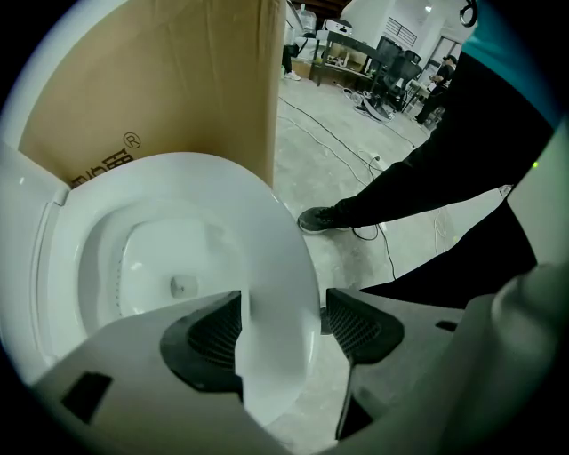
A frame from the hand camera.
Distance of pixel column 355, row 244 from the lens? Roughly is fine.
It's roughly 60 cm from the lens.
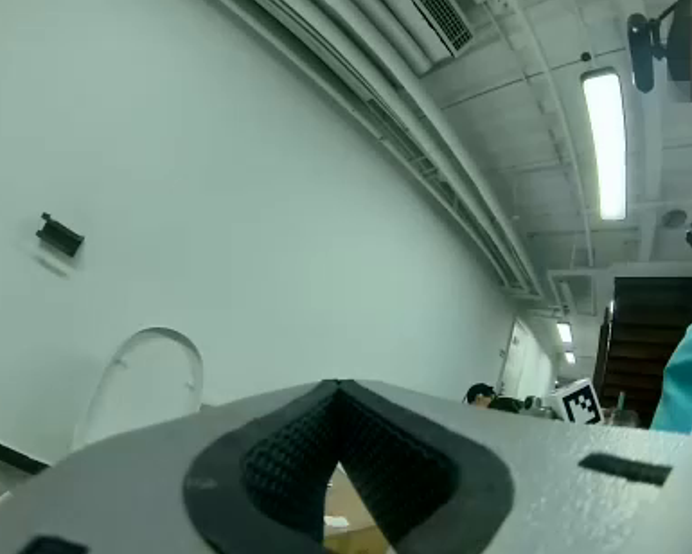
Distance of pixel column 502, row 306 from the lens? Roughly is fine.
It's roughly 366 cm from the lens.
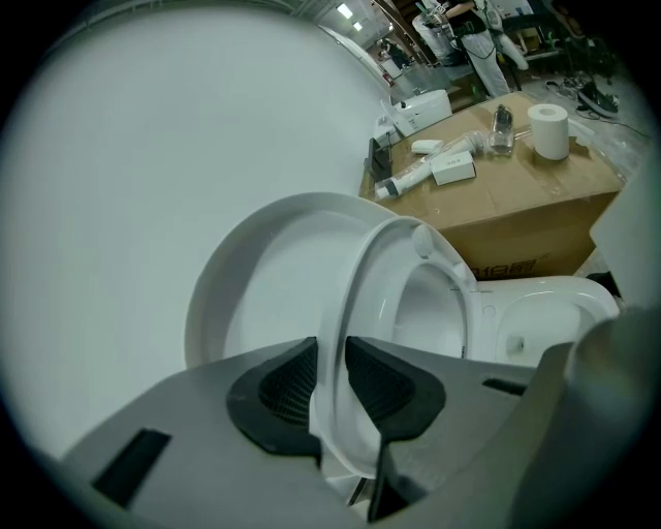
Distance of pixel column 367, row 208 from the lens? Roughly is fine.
It's roughly 21 cm from the lens.
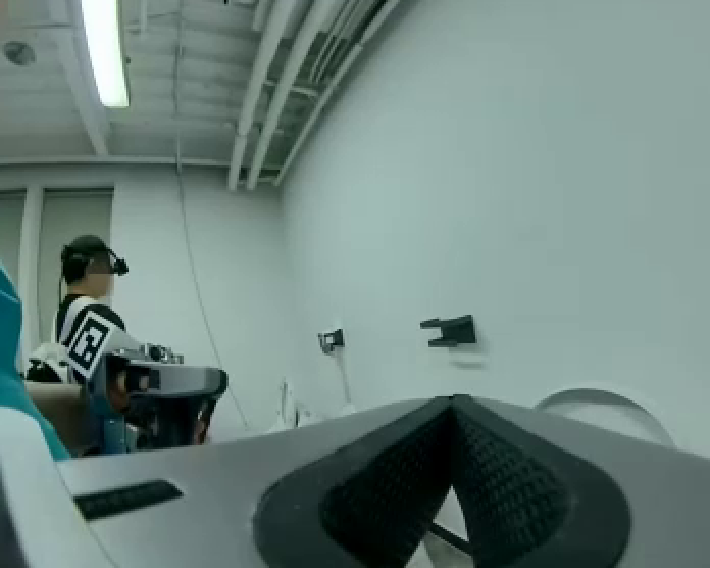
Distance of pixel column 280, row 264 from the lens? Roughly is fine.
It's roughly 291 cm from the lens.
